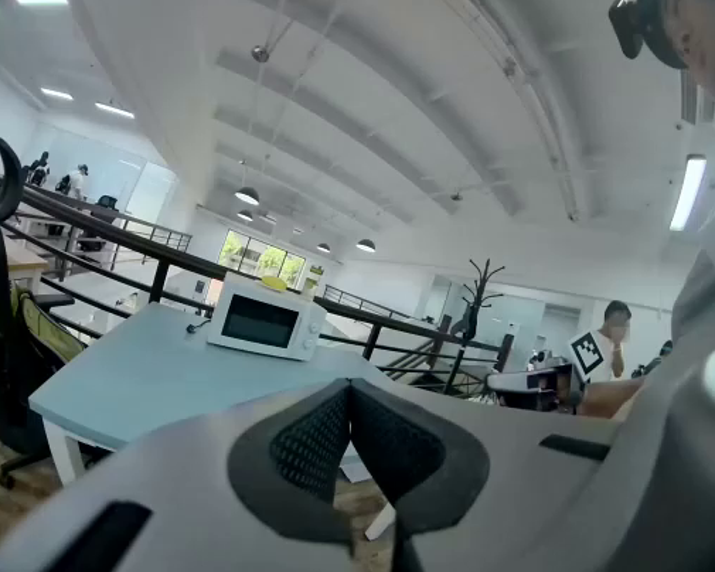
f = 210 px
From the lens, point 289,361 is about 0.9 m away.
From the microwave at 265,322 to point 449,106 it is 3.2 m.
Measured from the camera, the microwave at 265,322 is 0.8 m away.
From the lens, point 449,106 is about 2.1 m away.
Point 414,156 appears at a camera distance of 3.5 m.
